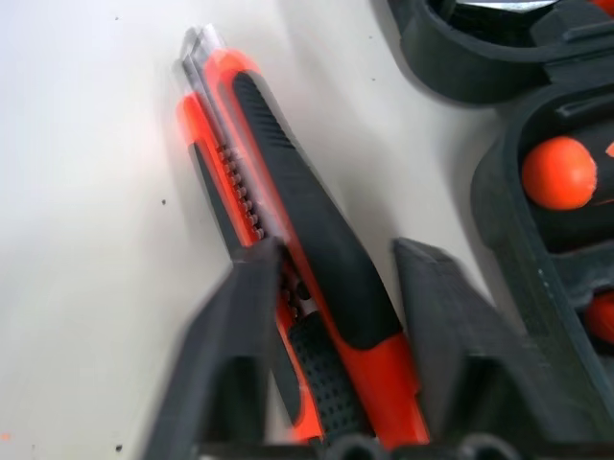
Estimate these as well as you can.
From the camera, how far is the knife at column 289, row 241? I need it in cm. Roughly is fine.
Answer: 9cm
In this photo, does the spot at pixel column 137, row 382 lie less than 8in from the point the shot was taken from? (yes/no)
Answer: yes
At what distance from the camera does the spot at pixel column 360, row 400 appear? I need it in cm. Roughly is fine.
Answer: 8cm
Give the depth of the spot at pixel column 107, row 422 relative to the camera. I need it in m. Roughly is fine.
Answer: 0.10m
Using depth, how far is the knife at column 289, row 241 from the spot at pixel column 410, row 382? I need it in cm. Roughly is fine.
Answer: 4cm
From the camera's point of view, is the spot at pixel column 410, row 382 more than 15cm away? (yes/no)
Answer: no
